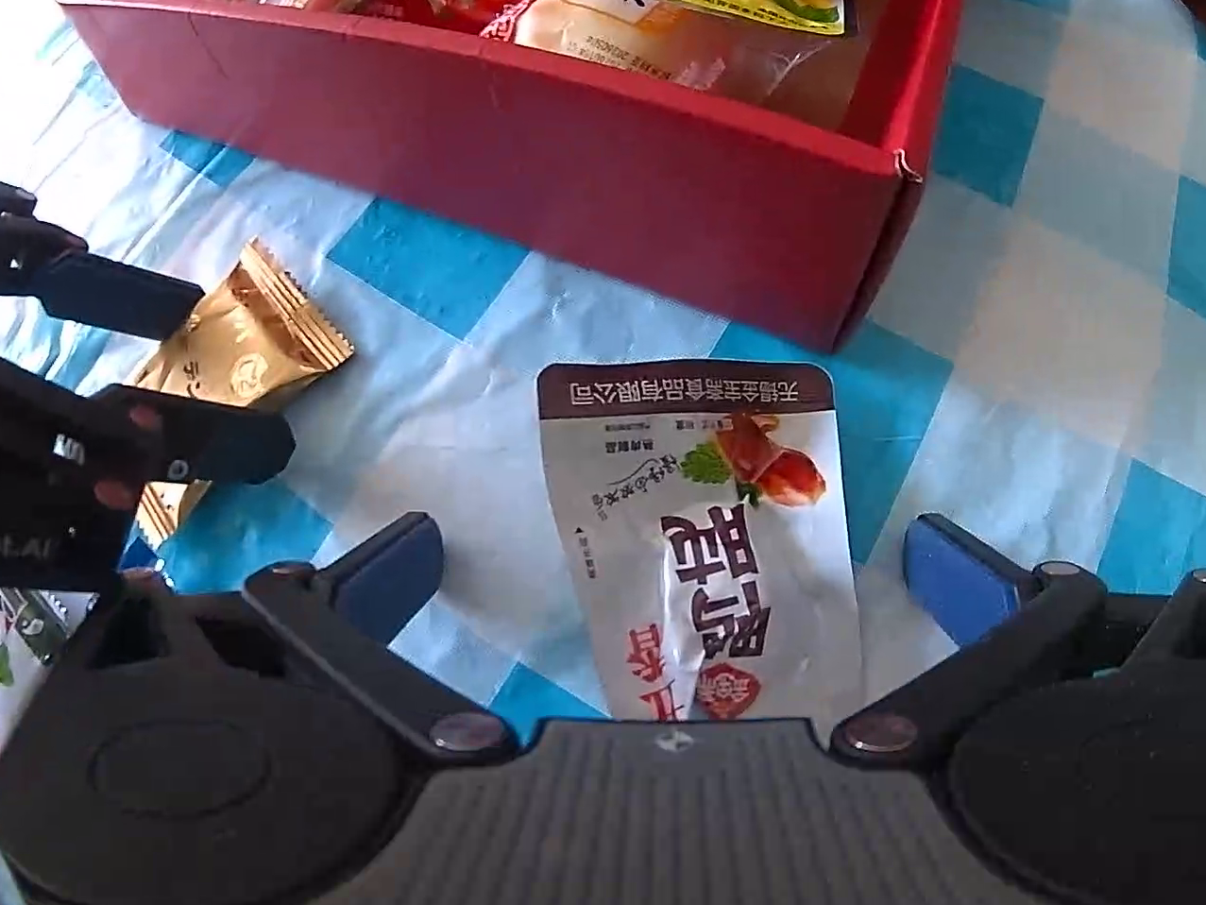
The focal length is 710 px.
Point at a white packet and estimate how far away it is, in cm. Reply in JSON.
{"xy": [695, 494], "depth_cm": 14.4}
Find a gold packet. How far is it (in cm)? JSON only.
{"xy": [254, 340], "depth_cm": 16.1}
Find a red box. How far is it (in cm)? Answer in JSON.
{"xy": [758, 216], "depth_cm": 13.1}
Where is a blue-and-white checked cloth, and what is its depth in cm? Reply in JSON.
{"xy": [1078, 366], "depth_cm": 16.5}
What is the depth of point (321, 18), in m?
0.13
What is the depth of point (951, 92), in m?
0.21
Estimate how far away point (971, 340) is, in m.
0.17
